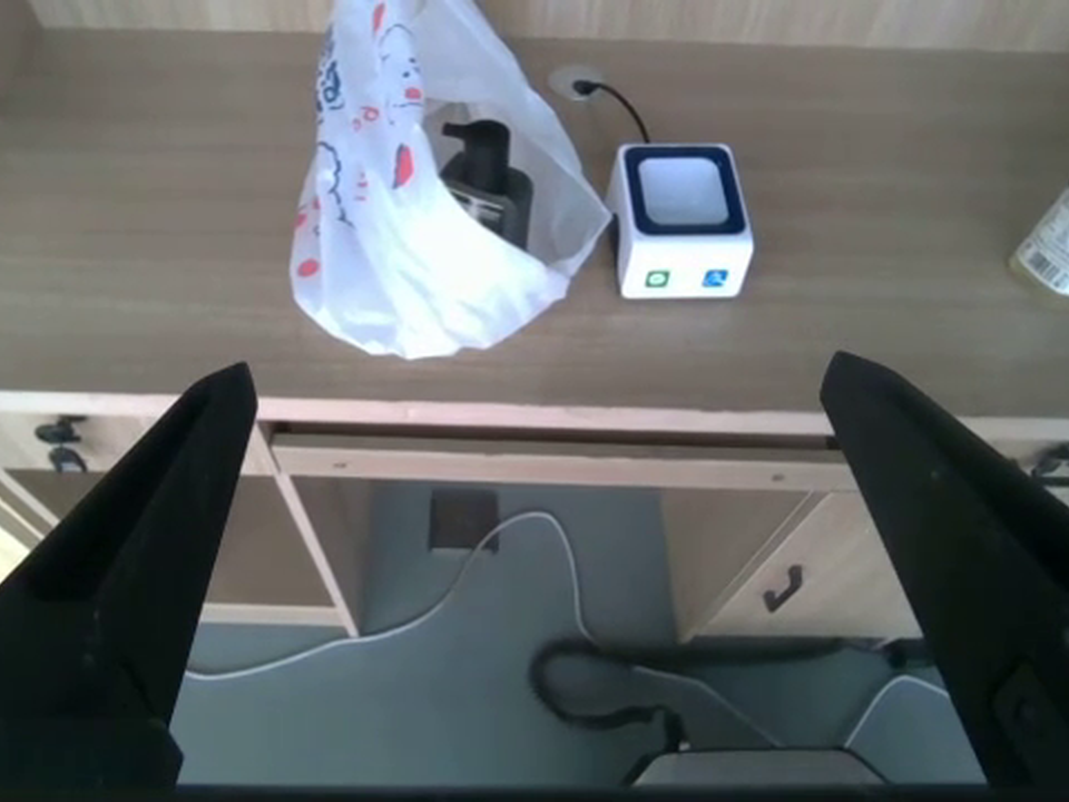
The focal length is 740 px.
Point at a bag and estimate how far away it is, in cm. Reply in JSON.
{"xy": [415, 286], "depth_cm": 48.3}
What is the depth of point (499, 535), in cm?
121.1
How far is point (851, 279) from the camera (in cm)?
59.0
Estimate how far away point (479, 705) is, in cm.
106.4
